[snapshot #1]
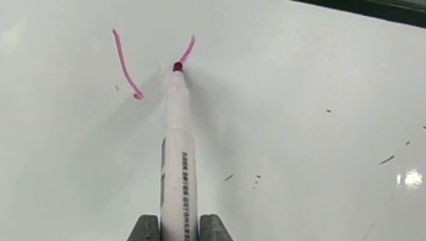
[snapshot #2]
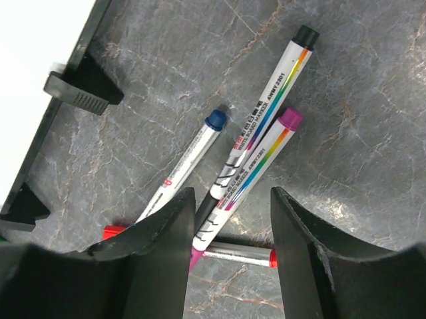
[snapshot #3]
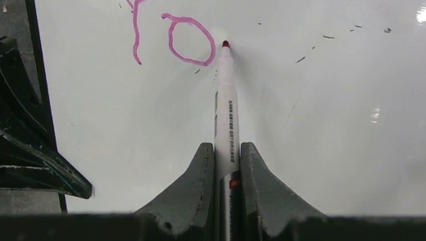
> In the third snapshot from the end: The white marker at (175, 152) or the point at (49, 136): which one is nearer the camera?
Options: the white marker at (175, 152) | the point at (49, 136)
the white marker at (175, 152)
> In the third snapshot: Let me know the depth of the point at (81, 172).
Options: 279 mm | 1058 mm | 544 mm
279 mm
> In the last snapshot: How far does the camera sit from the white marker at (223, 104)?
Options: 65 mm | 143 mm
143 mm
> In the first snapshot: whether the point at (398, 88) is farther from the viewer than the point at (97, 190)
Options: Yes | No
No
